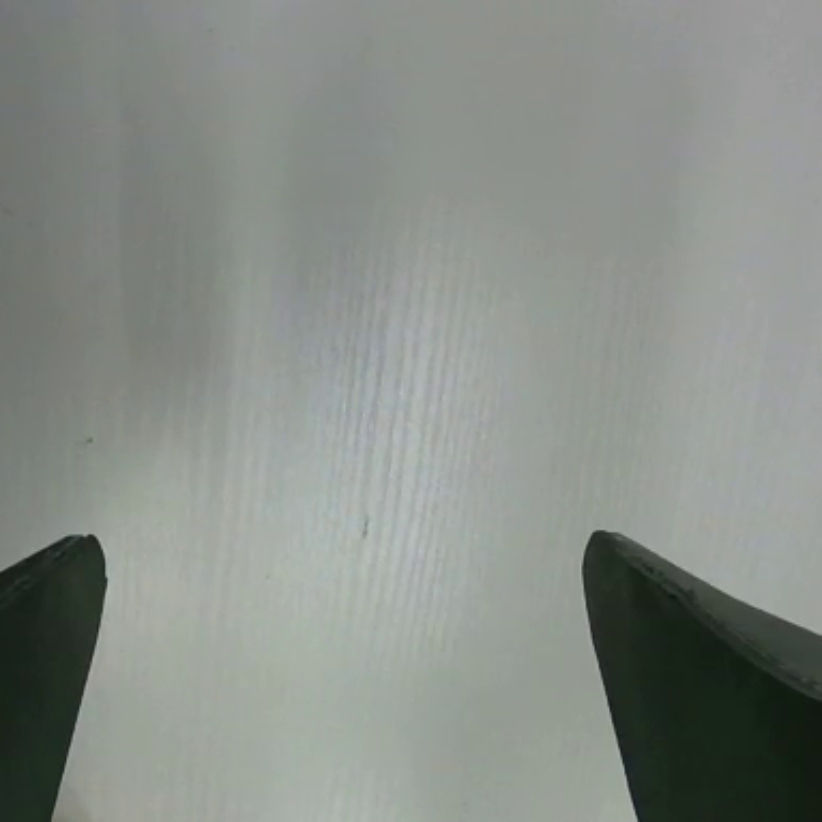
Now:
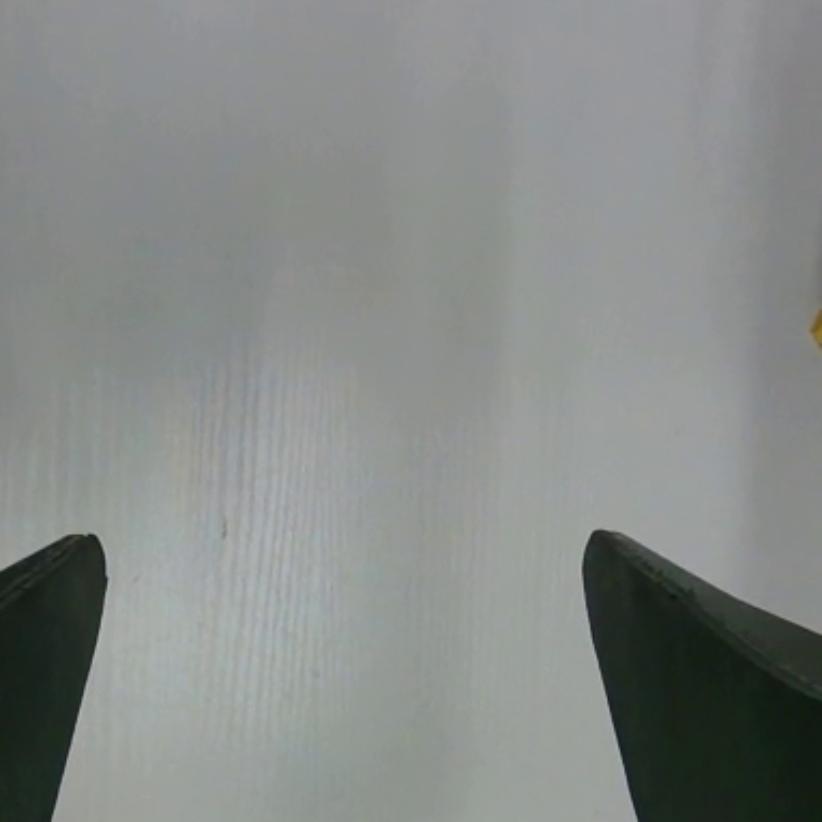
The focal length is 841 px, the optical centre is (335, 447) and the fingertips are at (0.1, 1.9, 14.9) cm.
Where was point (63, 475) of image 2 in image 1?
[196, 467]
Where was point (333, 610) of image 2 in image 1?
[477, 616]
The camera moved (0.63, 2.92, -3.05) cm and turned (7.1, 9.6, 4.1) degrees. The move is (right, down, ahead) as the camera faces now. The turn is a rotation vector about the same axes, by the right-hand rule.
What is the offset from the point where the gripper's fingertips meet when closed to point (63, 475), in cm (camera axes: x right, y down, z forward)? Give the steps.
Same point in image 1: (196, 467)
Lens distortion: small
Corrected for the turn = (196, 467) rotated by (-7.1, -9.6, -4.1) degrees = (49, 591)
Parallax in y = 591 - 475 = 116 px
Pixels from centre = 591 - 447 = 144 px
Depth = (focal length * move down - pixels from centre * move ahead) / parallax = (841 * 2.92 - 144 * (-3.05)) / 116 = (2455.72 - (-439.2)) / 116 = 2894.92 / 116 = 25.0 cm
Right of the camera = (x - centre x) * depth / focal length = (63 - 335) * 25.0 / 841 = -8.1 cm
Down from the camera = (y - centre y) * depth / focal length = (475 - 447) * 25.0 / 841 = 0.8 cm
From the fingertips = (right, down, depth) - fingertips = (-8.1, 0.8, 25.0) - (0.1, 1.9, 14.9) = (-8.2, -1.1, 10.1) cm
Is that point where the fingertips would close? no
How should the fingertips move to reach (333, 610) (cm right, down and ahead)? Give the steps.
Same point in image 1: (477, 616)
Lens distortion: small
Corrected for the turn = (477, 616) rotated by (-7.1, -9.6, -4.1) degrees = (353, 718)
Parallax in y = 718 - 610 = 108 px
Pixels from centre = 718 - 447 = 271 px
Depth = (focal length * move down - pixels from centre * move ahead) / parallax = (841 * 2.92 - 271 * (-3.05)) / 108 = (2455.72 - (-826.55)) / 108 = 3282.27 / 108 = 30.4 cm
Right of the camera = (x - centre x) * depth / focal length = (333 - 335) * 30.4 / 841 = -0.1 cm
Down from the camera = (y - centre y) * depth / focal length = (610 - 447) * 30.4 / 841 = 5.9 cm
From the fingertips = (right, down, depth) - fingertips = (-0.1, 5.9, 30.4) - (0.1, 1.9, 14.9) = (-0.2, 4.0, 15.5) cm
Is that point where the fingertips would close? no
